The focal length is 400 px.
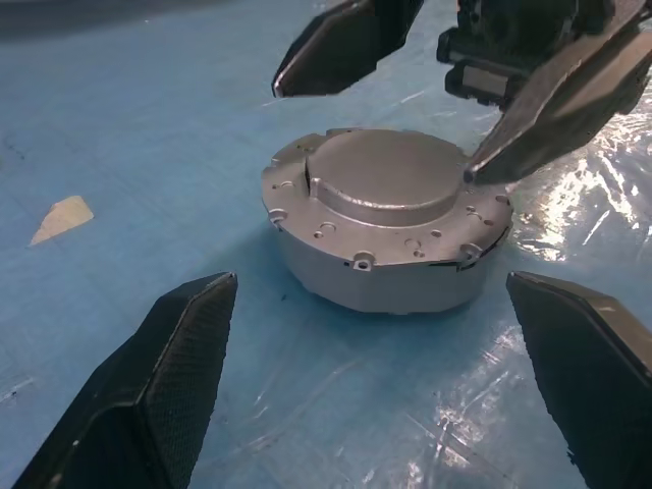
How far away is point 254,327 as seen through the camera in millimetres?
150

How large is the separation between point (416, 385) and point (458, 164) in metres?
0.080

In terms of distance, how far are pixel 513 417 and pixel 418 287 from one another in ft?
0.170

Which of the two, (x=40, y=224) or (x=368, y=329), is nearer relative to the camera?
(x=368, y=329)

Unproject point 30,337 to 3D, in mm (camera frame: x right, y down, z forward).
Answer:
(-109, 33, 145)

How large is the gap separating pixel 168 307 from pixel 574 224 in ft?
0.658

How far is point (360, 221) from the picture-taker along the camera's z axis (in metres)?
0.133

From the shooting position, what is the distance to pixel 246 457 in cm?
11.6

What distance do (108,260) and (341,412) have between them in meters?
0.120

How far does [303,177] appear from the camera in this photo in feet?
0.498

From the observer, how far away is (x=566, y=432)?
77 mm

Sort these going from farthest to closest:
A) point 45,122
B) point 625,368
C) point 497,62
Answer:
point 45,122, point 497,62, point 625,368

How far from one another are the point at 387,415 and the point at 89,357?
4.12 inches

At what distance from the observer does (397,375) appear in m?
0.137

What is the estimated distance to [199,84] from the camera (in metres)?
0.324

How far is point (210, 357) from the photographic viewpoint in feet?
0.273

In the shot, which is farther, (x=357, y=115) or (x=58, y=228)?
(x=357, y=115)

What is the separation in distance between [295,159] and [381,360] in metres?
0.083

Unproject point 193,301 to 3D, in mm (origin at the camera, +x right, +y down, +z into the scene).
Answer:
(-26, 10, 78)

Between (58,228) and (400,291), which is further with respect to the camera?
(58,228)

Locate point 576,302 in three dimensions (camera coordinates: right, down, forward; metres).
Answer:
(0.047, 0.010, 0.075)

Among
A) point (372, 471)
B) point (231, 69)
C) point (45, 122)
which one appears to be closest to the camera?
point (372, 471)

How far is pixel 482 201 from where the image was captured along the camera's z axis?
14.3 cm
